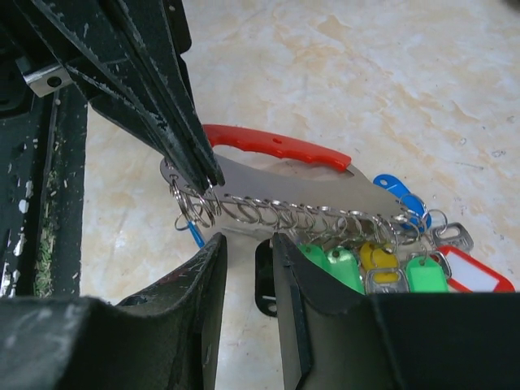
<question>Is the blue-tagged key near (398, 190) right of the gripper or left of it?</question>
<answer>right</answer>
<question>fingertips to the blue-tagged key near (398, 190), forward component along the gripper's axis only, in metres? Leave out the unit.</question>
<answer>0.063</answer>
